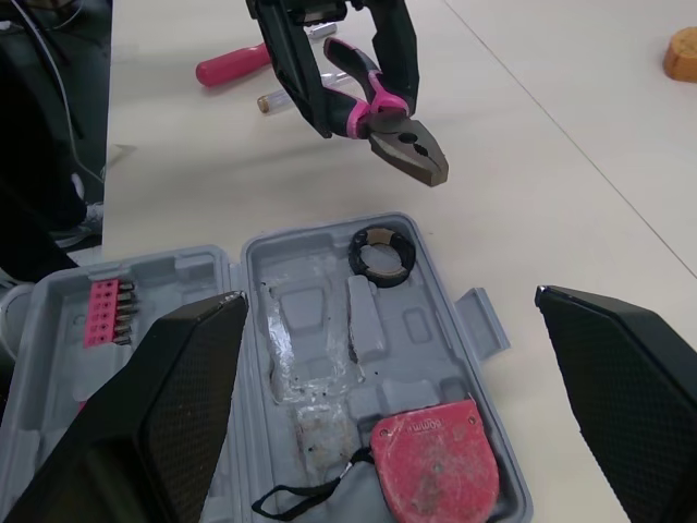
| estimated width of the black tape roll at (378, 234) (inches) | 1.7 |
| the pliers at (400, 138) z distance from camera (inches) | 7.9 |
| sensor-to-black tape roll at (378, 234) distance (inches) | 11.7 |
